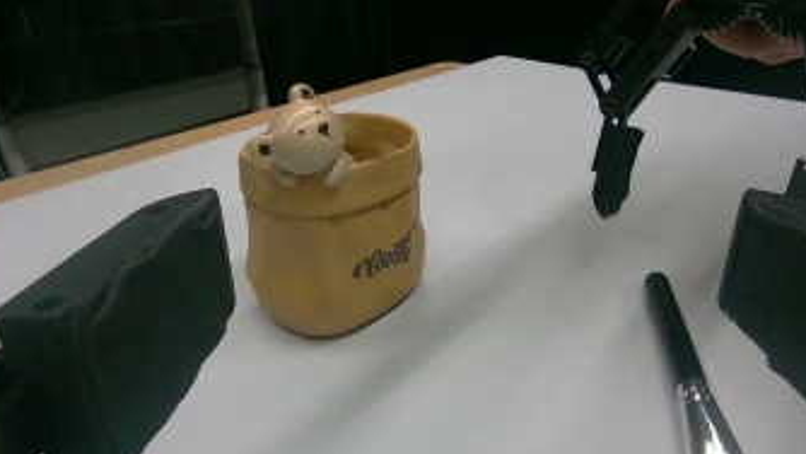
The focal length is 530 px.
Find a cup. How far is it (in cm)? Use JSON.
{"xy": [331, 254], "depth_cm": 21.1}
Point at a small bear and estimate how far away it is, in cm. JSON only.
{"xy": [295, 141], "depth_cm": 18.1}
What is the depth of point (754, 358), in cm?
21.9
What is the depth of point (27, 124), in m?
1.423
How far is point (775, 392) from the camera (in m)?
0.203
